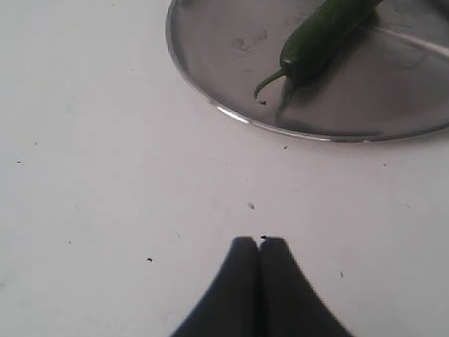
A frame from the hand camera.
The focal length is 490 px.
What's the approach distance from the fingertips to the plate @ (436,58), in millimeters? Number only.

228

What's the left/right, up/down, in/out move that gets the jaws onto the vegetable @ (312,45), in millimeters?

right 37, up 19, forward 220

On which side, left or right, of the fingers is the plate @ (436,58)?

right

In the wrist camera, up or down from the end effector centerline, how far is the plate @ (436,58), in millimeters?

up 9

